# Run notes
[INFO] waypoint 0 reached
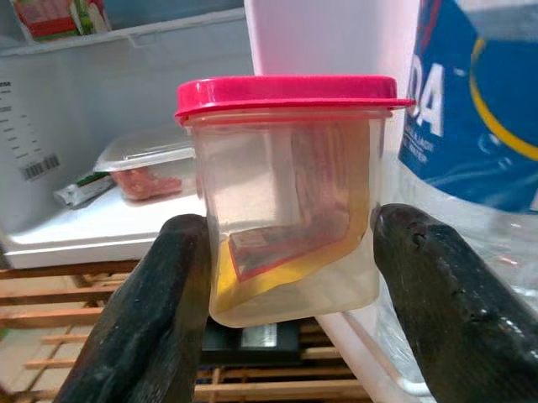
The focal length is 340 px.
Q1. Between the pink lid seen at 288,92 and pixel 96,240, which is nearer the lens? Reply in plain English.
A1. Pretty sure it's the pink lid seen at 288,92.

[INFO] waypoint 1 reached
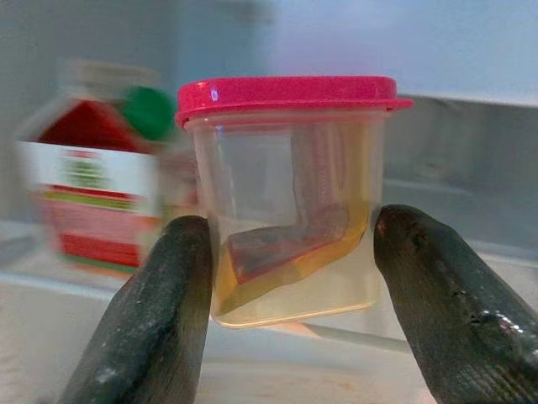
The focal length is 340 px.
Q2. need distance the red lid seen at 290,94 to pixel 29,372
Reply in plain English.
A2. About 11.3 inches, straight-line.

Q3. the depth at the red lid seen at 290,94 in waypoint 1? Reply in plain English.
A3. I'd estimate 3.2 inches.

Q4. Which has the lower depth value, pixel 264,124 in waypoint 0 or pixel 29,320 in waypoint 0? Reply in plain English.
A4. Pixel 264,124 in waypoint 0.

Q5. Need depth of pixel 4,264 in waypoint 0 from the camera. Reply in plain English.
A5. Approximately 15.6 inches.

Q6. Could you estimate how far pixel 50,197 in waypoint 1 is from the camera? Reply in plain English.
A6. Estimated at 6.5 inches.

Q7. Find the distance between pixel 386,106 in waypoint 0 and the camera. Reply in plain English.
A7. Roughly 3.5 inches from the viewpoint.

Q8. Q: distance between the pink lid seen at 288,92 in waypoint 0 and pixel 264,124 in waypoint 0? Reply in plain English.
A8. About 0.4 inches apart.

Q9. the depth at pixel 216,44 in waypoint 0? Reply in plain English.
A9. Looks like 17.5 inches.

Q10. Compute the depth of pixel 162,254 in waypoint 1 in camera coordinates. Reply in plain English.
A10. 2.8 inches from the camera.

